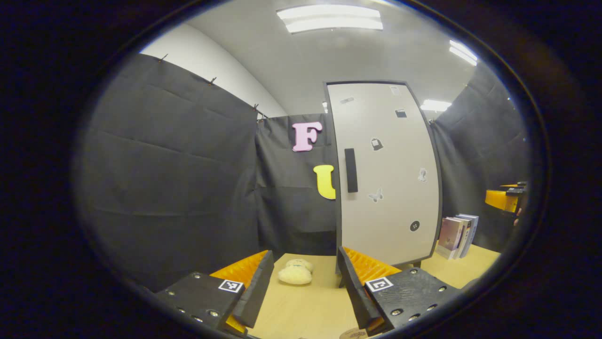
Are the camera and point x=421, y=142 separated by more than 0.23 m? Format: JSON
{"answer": true}
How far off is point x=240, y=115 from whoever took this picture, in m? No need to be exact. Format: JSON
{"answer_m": 1.4}
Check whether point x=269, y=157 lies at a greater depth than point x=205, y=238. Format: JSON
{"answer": true}
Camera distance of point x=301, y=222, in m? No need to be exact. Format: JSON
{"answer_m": 1.3}
